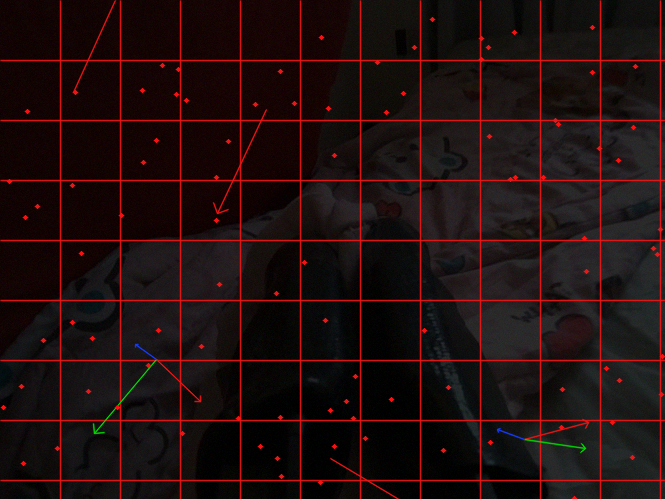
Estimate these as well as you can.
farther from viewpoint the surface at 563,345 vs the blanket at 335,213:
surface at 563,345
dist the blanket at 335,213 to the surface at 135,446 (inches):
15
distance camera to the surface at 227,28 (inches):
17
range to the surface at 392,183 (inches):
27
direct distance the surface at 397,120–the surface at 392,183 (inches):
9
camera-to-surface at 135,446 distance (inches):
15
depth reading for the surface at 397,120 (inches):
34
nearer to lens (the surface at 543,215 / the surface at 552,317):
surface at 552,317
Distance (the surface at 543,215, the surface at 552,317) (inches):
7
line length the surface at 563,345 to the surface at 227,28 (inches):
18
